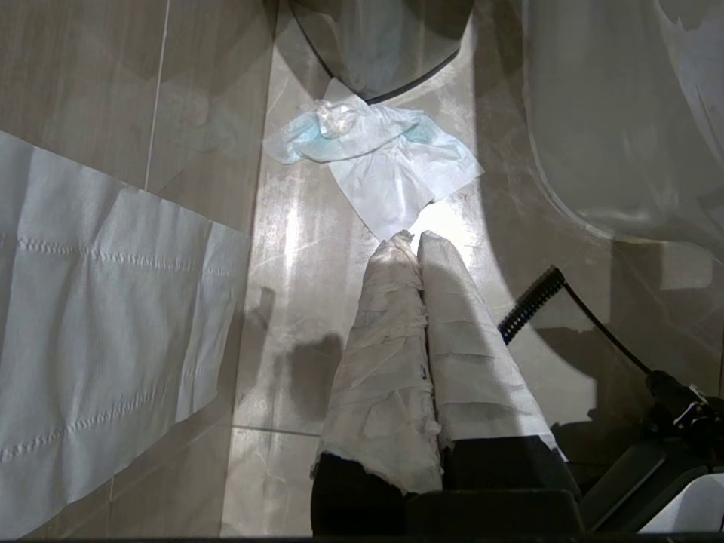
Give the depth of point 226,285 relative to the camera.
Around 28 cm.
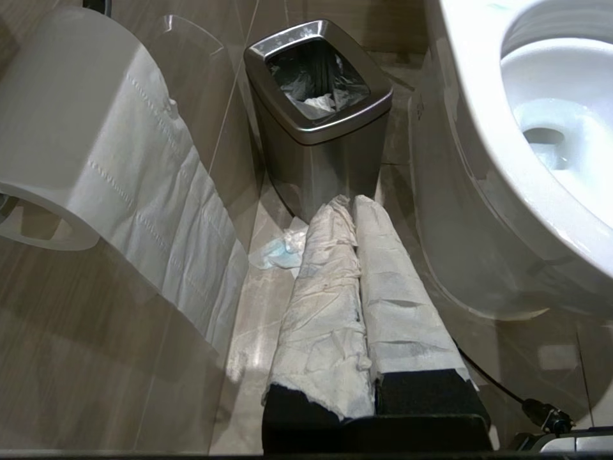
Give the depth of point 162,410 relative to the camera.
Around 50 cm.
